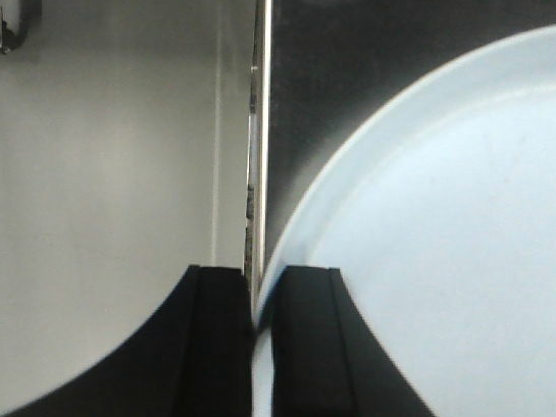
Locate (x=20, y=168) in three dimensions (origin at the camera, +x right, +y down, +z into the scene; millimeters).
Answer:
(-467, -72, 890)

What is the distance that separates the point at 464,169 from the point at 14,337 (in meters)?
0.957

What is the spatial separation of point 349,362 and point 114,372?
38mm

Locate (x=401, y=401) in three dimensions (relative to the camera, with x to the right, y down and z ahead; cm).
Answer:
(1.8, 2.9, 7.8)

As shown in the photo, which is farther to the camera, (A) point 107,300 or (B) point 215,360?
(A) point 107,300

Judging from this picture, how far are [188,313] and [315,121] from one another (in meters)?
0.085

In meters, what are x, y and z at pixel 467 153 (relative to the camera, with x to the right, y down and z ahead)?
(0.057, -0.017, 0.156)

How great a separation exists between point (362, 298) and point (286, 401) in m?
0.079

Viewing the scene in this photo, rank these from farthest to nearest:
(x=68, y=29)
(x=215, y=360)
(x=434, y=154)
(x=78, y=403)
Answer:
1. (x=68, y=29)
2. (x=434, y=154)
3. (x=215, y=360)
4. (x=78, y=403)

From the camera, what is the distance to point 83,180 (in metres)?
0.904

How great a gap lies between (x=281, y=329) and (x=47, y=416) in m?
0.048

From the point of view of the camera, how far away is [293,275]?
4.57 inches

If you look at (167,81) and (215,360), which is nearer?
(215,360)

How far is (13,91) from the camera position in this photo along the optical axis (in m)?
0.875

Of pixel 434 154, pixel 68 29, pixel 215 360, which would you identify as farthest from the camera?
pixel 68 29

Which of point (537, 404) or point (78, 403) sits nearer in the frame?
point (78, 403)

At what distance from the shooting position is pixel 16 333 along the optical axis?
2.974ft

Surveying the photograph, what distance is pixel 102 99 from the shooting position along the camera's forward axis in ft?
2.959

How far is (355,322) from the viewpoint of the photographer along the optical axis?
100mm

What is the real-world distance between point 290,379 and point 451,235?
91mm

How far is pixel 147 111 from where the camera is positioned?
0.909 metres

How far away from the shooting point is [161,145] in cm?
91.0

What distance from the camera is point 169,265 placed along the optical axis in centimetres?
94.7
